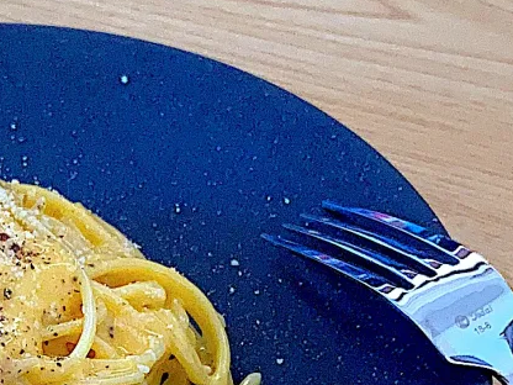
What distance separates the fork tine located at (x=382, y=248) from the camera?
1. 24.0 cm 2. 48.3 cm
2.

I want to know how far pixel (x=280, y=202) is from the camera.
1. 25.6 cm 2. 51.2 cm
2.

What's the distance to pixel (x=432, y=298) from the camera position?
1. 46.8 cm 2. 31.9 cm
1.

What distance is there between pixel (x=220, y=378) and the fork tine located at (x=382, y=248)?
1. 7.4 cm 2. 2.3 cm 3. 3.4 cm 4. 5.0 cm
4.

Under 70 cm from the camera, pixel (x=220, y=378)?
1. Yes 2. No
1.

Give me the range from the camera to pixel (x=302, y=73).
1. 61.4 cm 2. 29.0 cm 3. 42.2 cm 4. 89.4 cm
1.

